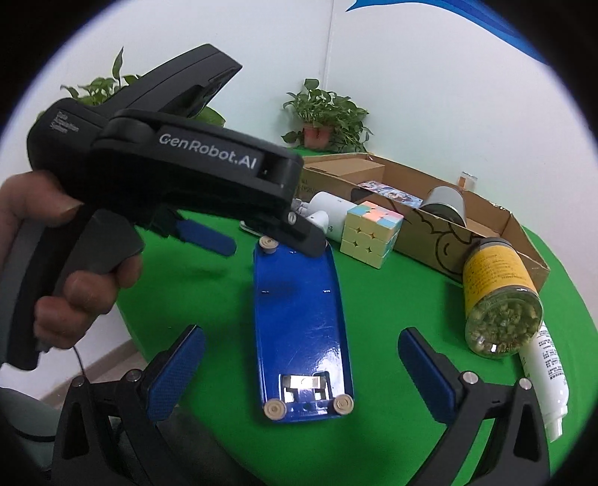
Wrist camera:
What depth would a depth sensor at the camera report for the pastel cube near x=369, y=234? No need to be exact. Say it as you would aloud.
ten inches
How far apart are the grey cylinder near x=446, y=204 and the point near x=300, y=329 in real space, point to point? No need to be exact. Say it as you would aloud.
ten inches
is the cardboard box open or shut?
the cardboard box is open.
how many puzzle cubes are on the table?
there's just one puzzle cube.
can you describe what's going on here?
someone is holding a black gripper tool over a table with a green cover. on the table there's a blue tray-like object, a pastel puzzle cube, a jar with a yellow label, a white tube and a cardboard box with things in it. leafy plants and white walls are in the background.
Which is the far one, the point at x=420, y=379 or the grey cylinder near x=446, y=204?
the grey cylinder near x=446, y=204
